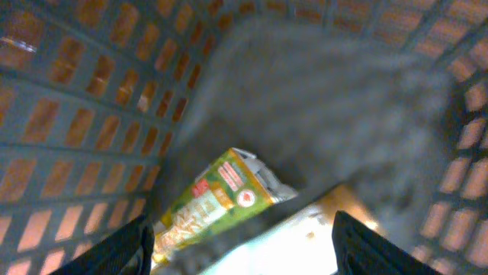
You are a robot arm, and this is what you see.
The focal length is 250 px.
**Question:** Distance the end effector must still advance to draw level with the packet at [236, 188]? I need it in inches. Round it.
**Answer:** 4 in

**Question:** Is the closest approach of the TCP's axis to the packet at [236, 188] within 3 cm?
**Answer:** No

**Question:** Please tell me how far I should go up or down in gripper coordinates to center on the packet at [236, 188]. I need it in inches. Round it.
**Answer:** 2 in down

